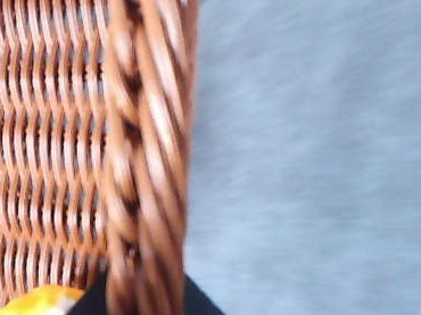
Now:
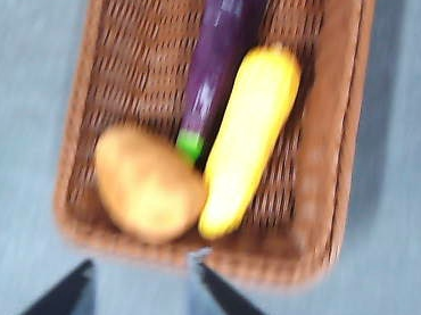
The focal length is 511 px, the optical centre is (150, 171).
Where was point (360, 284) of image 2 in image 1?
out of view
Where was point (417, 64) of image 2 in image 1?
out of view
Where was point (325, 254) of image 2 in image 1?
out of view
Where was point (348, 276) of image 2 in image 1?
out of view
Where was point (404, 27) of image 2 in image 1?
out of view
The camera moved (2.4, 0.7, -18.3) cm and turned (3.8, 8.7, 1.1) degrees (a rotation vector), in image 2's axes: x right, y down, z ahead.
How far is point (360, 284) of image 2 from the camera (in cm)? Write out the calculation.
Match in image 1: out of view, so can't triangulate
Estimated depth ~ 34.7 cm
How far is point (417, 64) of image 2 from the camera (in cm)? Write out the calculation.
Match in image 1: out of view, so can't triangulate
Estimated depth ~ 35.6 cm
